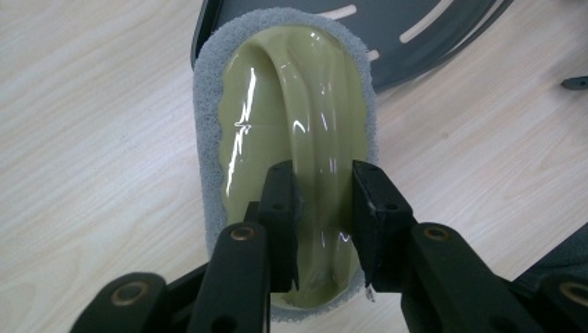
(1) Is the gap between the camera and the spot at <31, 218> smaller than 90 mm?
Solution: No
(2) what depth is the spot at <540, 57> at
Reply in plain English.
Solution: Its depth is about 265 mm.
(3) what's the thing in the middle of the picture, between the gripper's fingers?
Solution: it looks like a scrubbing brush or sponge with a shiny green plastic handle.
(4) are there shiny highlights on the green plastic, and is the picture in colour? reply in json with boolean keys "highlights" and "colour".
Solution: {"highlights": true, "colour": true}
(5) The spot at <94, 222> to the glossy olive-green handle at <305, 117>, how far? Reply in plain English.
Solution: roughly 213 mm
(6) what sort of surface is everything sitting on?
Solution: it's a light surface with a wood-grain look.
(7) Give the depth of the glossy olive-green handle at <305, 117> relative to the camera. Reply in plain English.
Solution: I'd say 95 mm.
